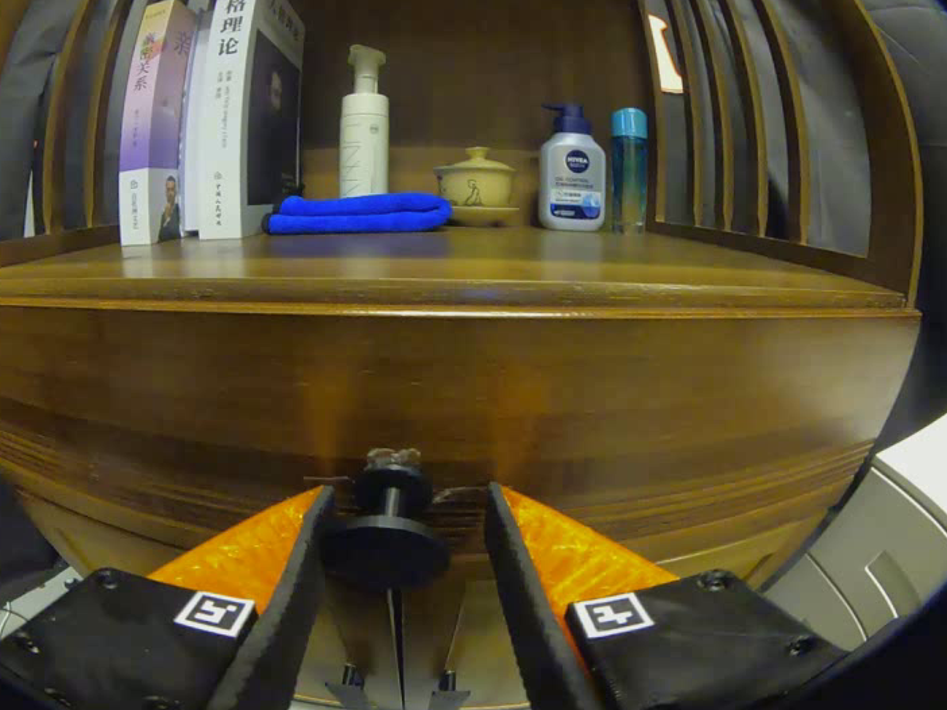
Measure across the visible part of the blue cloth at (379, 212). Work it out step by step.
Physical size ≈ 13.5 cm
Edge pixels: (270, 215), (450, 211)
Size in the image = √((450 - 270)² + (215 - 211)²) = 180 px
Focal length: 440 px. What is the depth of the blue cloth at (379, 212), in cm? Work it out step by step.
Distance = focal length × physical size / size in the image = 440 × 13.5 / 180 = 33.0 cm
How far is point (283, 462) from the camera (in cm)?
14.6
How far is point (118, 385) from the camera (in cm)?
14.0
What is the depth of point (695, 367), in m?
0.133
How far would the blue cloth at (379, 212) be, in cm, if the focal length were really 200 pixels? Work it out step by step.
Distance = focal length × physical size / size in the image = 200 × 13.5 / 180 = 15.0 cm
